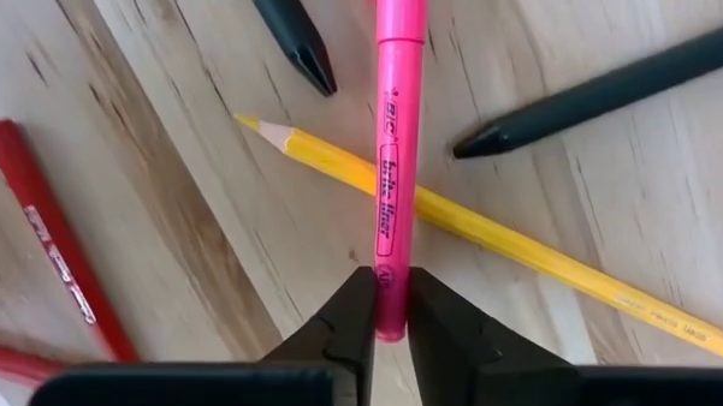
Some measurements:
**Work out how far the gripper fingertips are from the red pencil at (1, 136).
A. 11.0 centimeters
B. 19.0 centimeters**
A.

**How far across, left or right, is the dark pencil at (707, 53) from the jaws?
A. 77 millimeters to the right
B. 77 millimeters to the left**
A.

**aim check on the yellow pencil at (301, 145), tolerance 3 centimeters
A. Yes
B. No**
B.

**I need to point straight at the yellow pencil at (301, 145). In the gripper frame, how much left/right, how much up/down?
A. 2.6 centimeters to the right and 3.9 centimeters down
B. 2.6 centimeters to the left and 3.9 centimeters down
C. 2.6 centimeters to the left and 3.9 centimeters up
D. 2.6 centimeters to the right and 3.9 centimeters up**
C.

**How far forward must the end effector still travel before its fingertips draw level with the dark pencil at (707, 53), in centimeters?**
0.9 centimeters

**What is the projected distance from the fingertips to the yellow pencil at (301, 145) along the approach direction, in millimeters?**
7 millimeters

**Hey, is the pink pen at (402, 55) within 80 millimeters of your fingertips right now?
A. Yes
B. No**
A.

